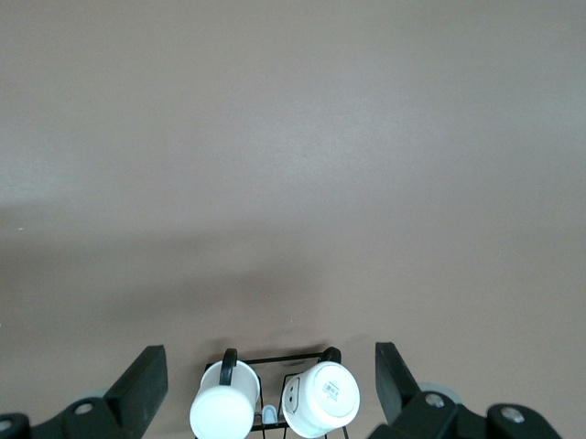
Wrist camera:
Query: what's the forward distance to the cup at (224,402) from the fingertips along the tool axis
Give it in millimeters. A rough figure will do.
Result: 290mm
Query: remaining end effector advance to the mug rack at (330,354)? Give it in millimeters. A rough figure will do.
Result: 382mm
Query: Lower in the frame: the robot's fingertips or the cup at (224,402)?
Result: The cup at (224,402)
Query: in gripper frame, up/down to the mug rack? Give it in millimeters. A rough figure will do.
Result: Down 200mm
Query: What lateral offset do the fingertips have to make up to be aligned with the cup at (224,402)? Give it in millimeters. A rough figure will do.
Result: Left 82mm
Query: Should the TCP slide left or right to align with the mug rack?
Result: Right
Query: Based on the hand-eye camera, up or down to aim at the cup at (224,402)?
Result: Down
